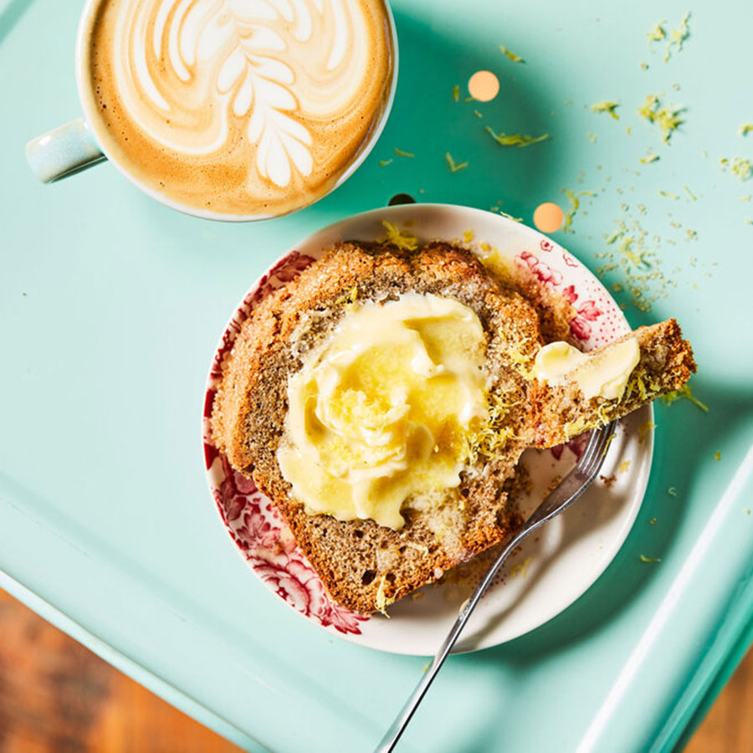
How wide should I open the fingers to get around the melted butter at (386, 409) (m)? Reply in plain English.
0.060 meters wide.
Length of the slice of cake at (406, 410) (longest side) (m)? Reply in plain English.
0.151 meters.
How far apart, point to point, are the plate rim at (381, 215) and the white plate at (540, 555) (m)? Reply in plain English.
About 0.127 meters, straight-line.
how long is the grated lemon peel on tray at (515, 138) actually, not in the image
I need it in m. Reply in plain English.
It's 0.023 meters long.
